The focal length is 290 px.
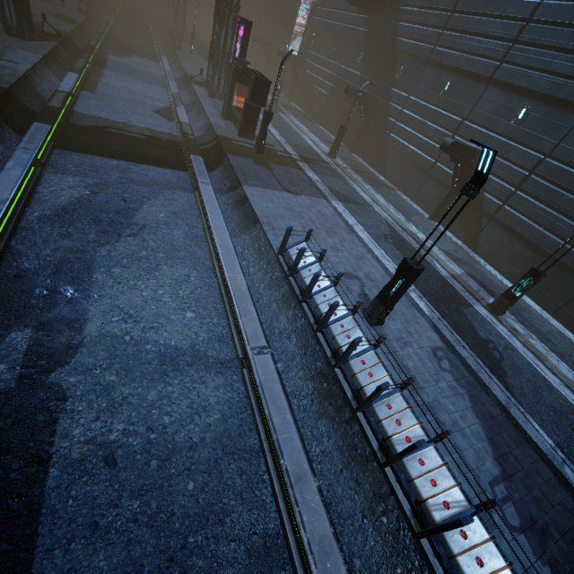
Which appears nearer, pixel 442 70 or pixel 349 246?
pixel 349 246

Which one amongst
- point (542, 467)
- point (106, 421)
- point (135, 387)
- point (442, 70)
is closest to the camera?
point (106, 421)

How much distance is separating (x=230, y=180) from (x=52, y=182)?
7.53m

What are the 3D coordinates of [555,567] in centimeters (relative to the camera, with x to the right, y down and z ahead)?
(543, 566, 580)

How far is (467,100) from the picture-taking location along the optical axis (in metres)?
19.0

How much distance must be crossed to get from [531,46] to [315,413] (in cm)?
2277

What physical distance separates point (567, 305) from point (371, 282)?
37.3 ft

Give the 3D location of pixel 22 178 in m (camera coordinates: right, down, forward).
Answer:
(-8.90, -3.64, 9.67)

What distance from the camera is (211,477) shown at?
590 cm

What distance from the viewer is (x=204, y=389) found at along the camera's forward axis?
7.20 metres

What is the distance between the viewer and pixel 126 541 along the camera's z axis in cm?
485

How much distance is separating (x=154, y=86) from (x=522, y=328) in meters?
33.3

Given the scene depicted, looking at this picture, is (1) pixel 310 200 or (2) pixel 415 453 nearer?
(2) pixel 415 453

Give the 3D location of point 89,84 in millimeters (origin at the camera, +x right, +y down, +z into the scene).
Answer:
(-14363, -14688, 20844)

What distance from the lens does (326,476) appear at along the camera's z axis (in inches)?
255

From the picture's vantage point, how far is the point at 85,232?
9.82m

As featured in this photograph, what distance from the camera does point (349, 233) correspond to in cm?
1428

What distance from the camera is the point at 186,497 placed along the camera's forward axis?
5.54 m

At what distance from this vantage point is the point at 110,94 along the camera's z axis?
2083 cm

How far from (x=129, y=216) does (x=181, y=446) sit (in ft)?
29.3

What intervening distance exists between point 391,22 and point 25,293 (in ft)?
106

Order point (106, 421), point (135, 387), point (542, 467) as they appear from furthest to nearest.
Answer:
1. point (542, 467)
2. point (135, 387)
3. point (106, 421)

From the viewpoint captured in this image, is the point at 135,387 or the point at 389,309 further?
the point at 389,309
